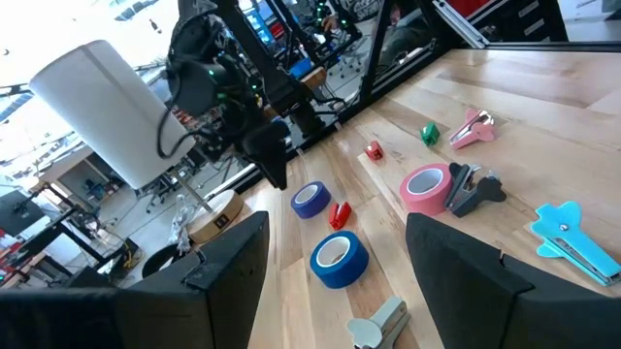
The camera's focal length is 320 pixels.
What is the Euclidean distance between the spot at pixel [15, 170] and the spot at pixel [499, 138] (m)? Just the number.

5.253

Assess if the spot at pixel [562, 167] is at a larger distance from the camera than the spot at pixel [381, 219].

nope

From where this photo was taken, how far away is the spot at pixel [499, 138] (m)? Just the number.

0.373

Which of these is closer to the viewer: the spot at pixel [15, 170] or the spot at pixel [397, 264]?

spot at pixel [397, 264]

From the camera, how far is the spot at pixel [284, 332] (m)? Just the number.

0.332

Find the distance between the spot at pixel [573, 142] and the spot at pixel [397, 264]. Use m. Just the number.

0.209

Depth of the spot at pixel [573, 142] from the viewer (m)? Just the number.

0.303

